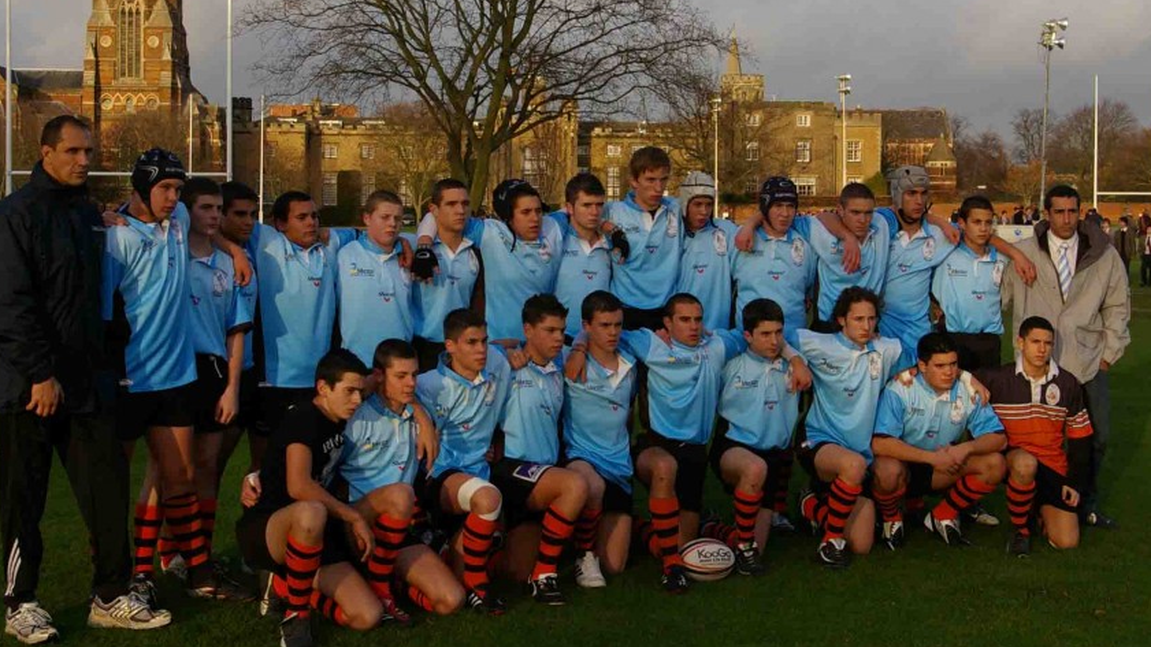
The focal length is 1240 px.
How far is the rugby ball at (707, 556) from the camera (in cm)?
642.2
